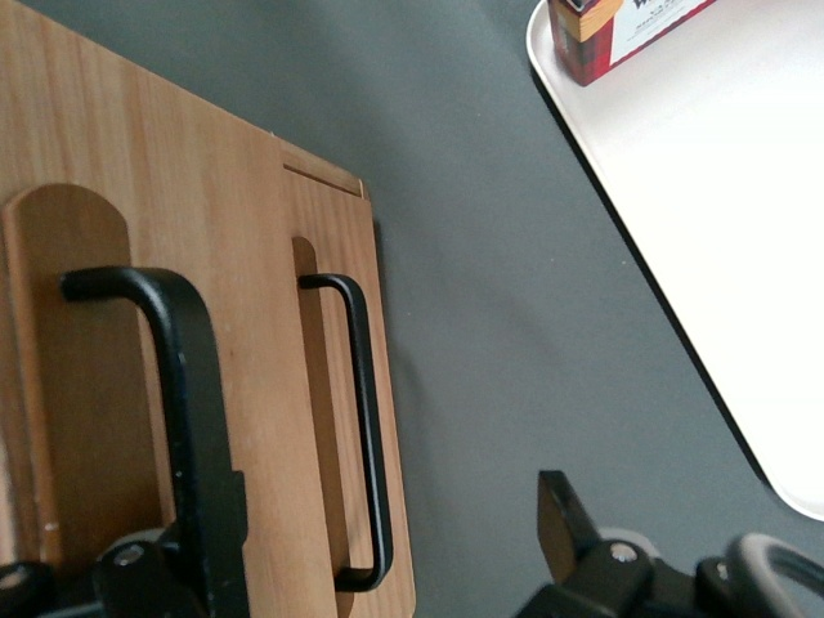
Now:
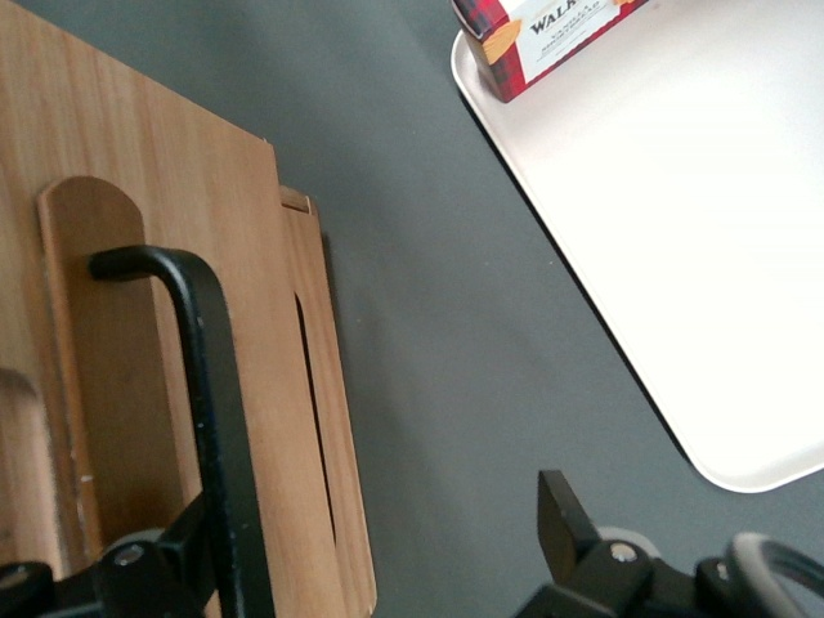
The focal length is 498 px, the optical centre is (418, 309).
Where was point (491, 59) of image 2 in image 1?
[584, 36]
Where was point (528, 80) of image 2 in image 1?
[613, 61]
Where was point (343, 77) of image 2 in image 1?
[403, 52]
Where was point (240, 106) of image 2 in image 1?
[289, 79]
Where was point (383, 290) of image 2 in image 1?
[436, 283]
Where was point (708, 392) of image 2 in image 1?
[793, 410]
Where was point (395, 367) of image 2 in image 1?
[447, 365]
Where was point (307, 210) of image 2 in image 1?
[360, 194]
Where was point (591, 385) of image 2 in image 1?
[660, 396]
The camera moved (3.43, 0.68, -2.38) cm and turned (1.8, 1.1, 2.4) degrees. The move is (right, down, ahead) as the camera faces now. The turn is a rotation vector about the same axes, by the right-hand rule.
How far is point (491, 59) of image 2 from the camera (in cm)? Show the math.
Same point in image 1: (584, 36)
Lens distortion: small
Corrected for the turn = (584, 36) rotated by (-1.8, -1.1, -2.4) degrees = (560, 51)
Parallax in x = 560 - 491 = 69 px
Pixels from centre = 560 - 418 = 142 px
Depth = (focal length * move right - pixels from centre * move ahead) / parallax = (498 * 3.43 - 142 * (-2.38)) / 69 = (1708.14 - (-337.96)) / 69 = 2046.1 / 69 = 29.7 cm
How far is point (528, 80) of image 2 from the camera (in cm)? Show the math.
Same point in image 1: (613, 61)
Lens distortion: small
Corrected for the turn = (613, 61) rotated by (-1.8, -1.1, -2.4) degrees = (589, 74)
Parallax in x = 589 - 528 = 61 px
Pixels from centre = 589 - 418 = 171 px
Depth = (focal length * move right - pixels from centre * move ahead) / parallax = (498 * 3.43 - 171 * (-2.38)) / 61 = (1708.14 - (-406.98)) / 61 = 2115.12 / 61 = 34.7 cm
